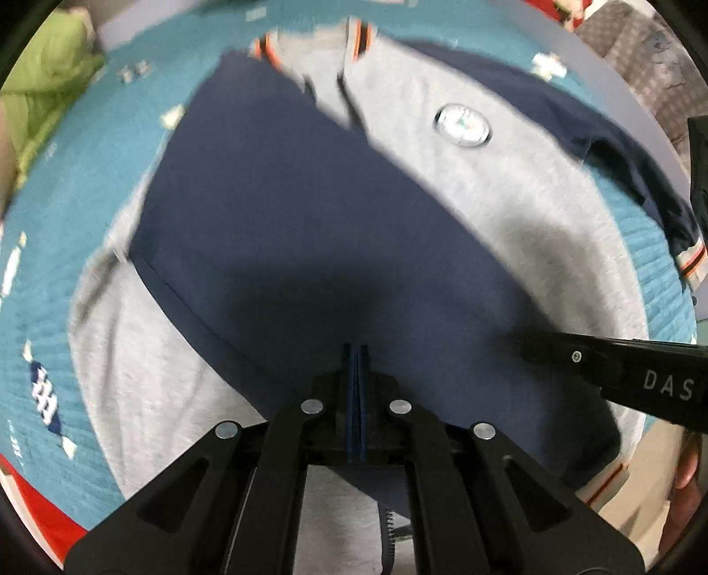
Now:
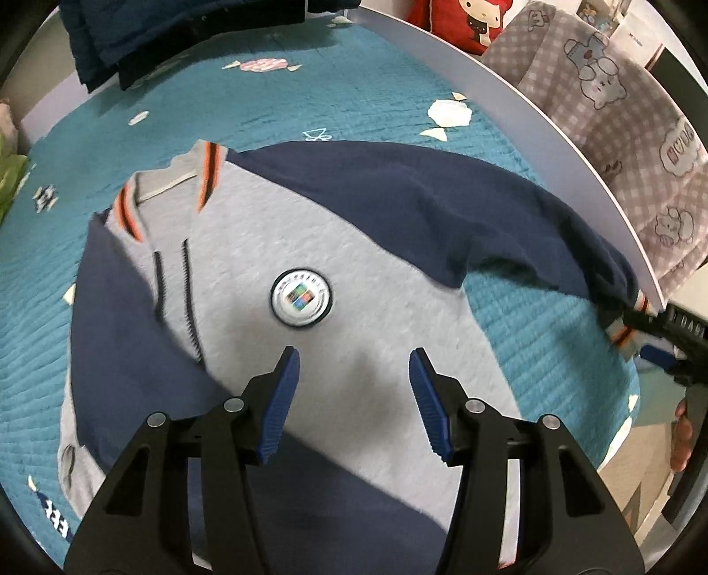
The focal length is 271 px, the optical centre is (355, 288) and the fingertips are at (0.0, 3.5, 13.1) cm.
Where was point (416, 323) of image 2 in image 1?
[558, 168]
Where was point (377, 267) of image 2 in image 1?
[522, 127]
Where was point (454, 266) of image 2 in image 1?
[580, 141]
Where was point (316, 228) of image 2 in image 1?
[468, 89]
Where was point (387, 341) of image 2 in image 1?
[539, 173]
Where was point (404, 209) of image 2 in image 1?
[536, 101]
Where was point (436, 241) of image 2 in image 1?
[562, 127]
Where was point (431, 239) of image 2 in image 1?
[558, 124]
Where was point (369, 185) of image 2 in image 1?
[504, 80]
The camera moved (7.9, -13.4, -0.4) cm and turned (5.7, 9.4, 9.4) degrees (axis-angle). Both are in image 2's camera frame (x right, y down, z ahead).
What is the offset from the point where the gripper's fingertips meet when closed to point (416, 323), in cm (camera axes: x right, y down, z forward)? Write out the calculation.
In image 1: (558, 168)
Lens distortion: too large to triangulate
Estimated depth ≈ 20.7 cm
Right of the camera = (x - centre x) · depth / focal length = (416 - 355) · 20.7 / 271 = 4.7 cm
Down from the camera = (y - centre y) · depth / focal length = (323 - 288) · 20.7 / 271 = 2.7 cm
Offset = (right, down, depth) - fingertips = (4.7, 2.7, 20.7) - (0.0, 3.5, 13.1) = (4.7, -0.8, 7.6) cm
Between the fingers? no
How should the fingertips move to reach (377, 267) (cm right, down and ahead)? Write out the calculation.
In image 1: (522, 127)
Lens distortion: too large to triangulate
Estimated depth ≈ 22.2 cm
Right of the camera = (x - centre x) · depth / focal length = (377 - 355) · 22.2 / 271 = 1.8 cm
Down from the camera = (y - centre y) · depth / focal length = (267 - 288) · 22.2 / 271 = -1.7 cm
Offset = (right, down, depth) - fingertips = (1.8, -1.7, 22.2) - (0.0, 3.5, 13.1) = (1.8, -5.2, 9.1) cm
Between the fingers? no
